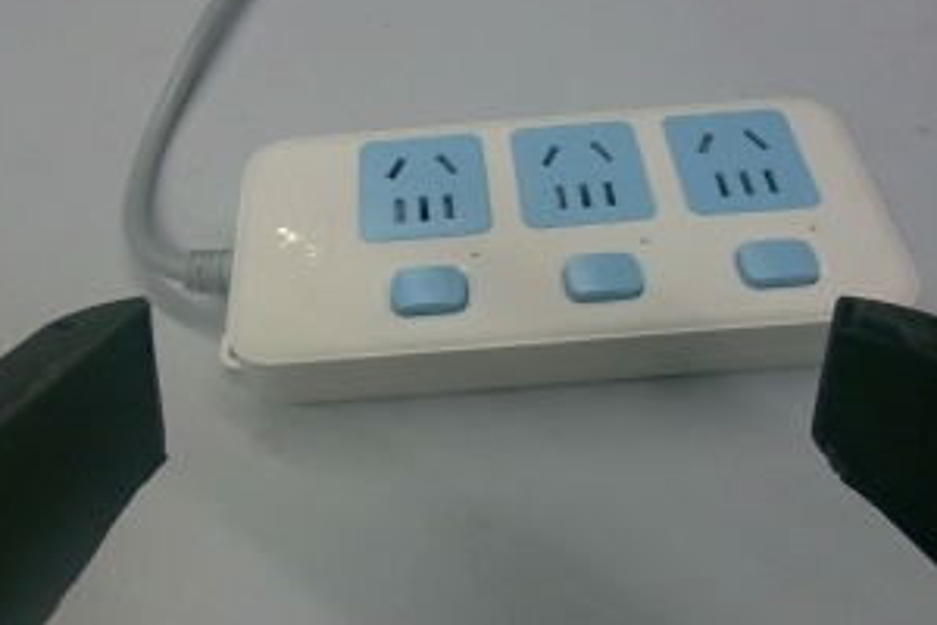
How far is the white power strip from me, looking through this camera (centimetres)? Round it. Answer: 17 cm
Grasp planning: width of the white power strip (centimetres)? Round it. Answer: 7 cm
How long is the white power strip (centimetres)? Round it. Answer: 16 cm
